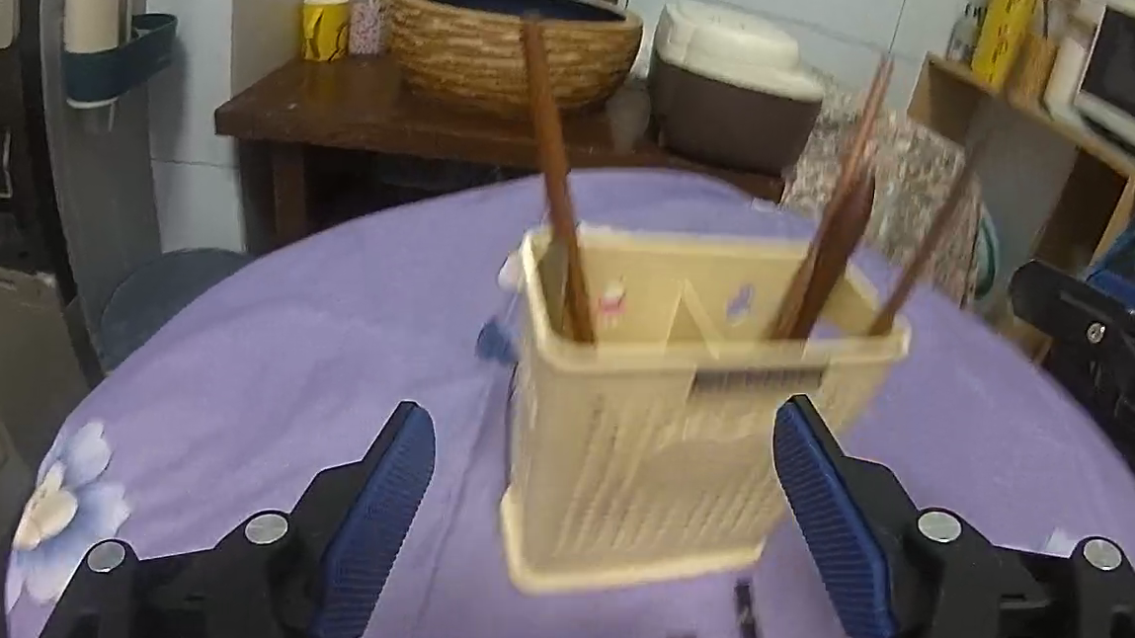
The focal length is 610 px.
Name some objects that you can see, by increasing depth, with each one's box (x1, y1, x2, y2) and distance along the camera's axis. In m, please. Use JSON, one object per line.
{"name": "cream plastic utensil holder", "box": [501, 228, 910, 594], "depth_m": 0.206}
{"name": "chopstick", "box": [769, 54, 892, 340], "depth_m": 0.264}
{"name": "brown rice cooker", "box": [648, 1, 823, 175], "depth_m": 0.706}

